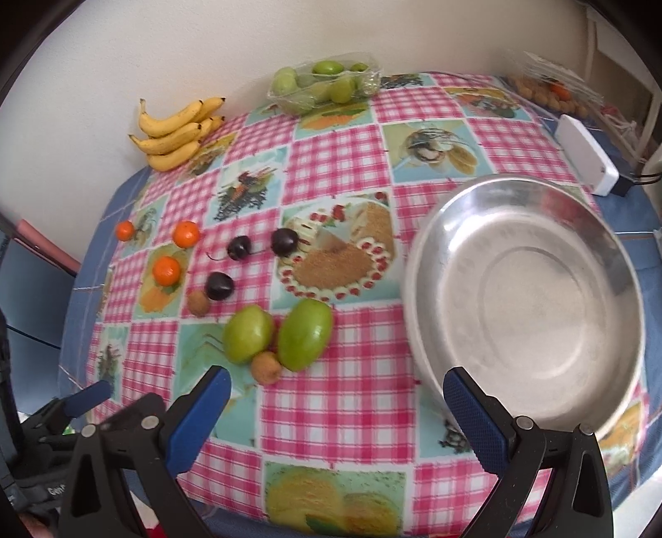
Q: Estimate, in the real 3D scene, the distance from point 306,93 to point 436,106. Tell me briefly.
A: 19.5 cm
Q: Straight-line distance, point 413,272 to point 259,151? Tell me briefly.
A: 30.5 cm or so.
Q: So how far away from us is point 549,299 in this picture? Tell me briefly.
A: Approximately 15.6 cm.
Q: How far back from the lens is point 259,151? Tell me briefly.
A: About 35.1 cm from the camera.
Q: Kindly provide the distance between point 527,320 and point 431,310. Tell me briefly.
A: approx 8.5 cm
Q: I'd like the distance from the camera to point 413,272. Answer in a sentence.
A: The depth is 16.9 cm.
Q: Need depth of point 431,310 from the camera. Tell me briefly.
A: About 17.5 cm from the camera.
